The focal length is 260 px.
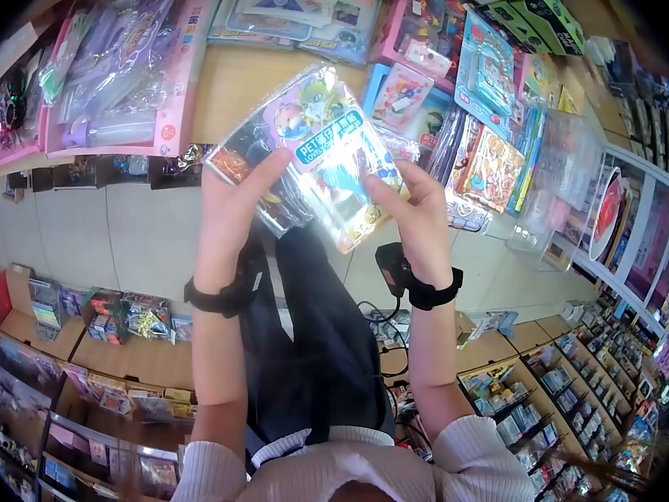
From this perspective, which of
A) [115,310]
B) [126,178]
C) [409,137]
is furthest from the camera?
[115,310]

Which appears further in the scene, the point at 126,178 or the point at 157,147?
the point at 126,178

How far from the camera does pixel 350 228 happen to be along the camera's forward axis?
0.787 feet

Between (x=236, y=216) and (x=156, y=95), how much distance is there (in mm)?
162

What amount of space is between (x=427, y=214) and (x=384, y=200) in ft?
0.136

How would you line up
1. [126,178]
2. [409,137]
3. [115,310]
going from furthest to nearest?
[115,310], [126,178], [409,137]

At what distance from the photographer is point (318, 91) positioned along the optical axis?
17.9 centimetres

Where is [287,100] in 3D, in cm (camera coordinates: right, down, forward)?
(-3.6, -11.7, 17.4)

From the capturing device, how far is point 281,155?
7.07 inches

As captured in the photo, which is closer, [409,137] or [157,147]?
[157,147]

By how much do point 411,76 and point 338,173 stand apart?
0.162 meters

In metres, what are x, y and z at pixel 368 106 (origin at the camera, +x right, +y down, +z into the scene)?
(0.039, -0.161, 0.254)

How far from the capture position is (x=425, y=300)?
0.262m

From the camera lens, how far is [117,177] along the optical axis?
0.654m

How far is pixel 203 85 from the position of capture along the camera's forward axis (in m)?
0.221

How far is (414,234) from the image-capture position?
8.73 inches

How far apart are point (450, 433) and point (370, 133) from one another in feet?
1.094

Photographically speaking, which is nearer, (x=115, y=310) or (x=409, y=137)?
(x=409, y=137)

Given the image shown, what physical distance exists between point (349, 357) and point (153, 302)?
103.7 centimetres

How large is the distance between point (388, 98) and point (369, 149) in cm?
10.7

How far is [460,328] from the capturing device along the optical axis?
1497mm

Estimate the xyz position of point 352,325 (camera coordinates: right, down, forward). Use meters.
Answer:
(0.042, 0.166, 0.562)

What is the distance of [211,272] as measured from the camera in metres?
0.205
